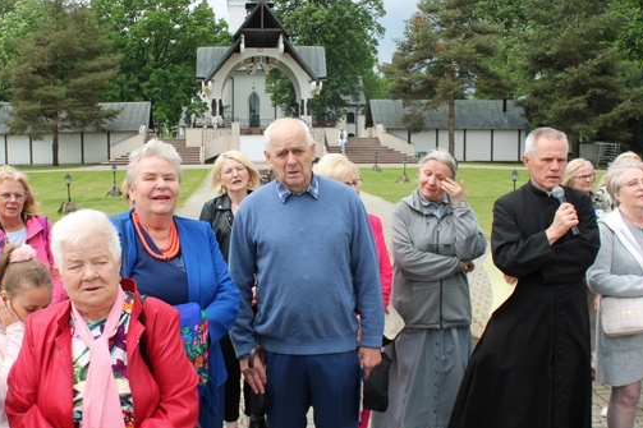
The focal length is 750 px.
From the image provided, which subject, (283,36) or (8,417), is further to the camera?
(283,36)

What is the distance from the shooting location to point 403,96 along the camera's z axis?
43941 mm

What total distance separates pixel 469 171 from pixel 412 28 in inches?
600

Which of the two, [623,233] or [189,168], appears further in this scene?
[189,168]

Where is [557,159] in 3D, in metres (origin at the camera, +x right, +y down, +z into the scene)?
(1.34, -0.31, 4.43)

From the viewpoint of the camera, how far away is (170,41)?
51.1m

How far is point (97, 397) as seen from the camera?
266 centimetres

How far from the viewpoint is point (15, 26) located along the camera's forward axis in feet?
180

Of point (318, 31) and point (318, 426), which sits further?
point (318, 31)

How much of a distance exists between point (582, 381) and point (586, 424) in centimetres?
25

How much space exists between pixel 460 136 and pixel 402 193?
23264mm

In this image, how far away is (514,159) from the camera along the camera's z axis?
47721 mm

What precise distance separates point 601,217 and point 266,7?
4132 centimetres

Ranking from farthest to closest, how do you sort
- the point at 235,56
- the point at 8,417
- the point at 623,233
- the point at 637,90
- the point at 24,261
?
the point at 235,56 → the point at 637,90 → the point at 623,233 → the point at 24,261 → the point at 8,417

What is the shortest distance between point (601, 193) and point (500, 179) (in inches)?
1002

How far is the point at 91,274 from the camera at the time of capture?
8.90 ft

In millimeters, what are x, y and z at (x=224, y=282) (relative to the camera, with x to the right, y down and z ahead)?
(-466, 331, 3587)

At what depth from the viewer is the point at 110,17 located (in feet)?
163

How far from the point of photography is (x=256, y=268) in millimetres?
3959

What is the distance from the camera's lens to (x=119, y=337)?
2741 millimetres

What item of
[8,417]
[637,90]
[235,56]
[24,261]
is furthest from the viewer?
[235,56]

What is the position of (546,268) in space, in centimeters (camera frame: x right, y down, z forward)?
(126, 31, 436)

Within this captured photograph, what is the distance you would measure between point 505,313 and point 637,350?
0.84 metres
